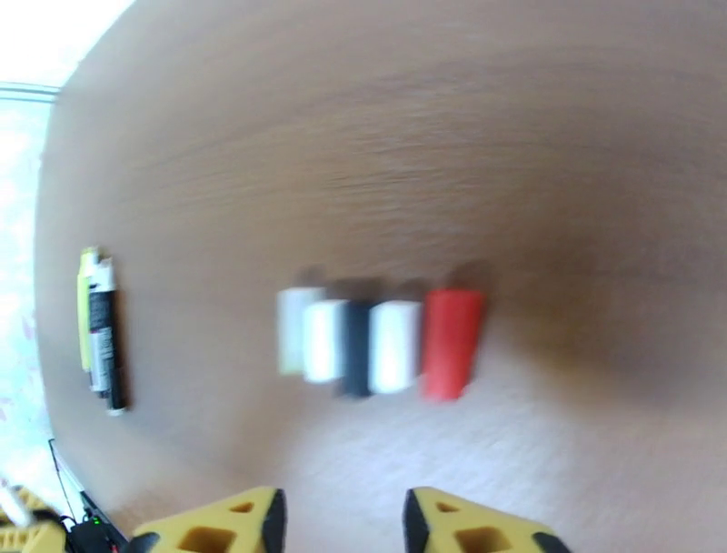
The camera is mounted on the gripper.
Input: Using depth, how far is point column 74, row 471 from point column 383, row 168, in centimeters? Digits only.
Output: 69.2
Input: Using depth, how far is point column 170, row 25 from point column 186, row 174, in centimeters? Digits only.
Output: 17.4
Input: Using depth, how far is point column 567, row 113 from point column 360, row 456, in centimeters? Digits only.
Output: 17.0
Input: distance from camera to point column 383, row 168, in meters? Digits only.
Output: 0.150
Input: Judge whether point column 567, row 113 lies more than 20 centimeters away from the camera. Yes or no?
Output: no
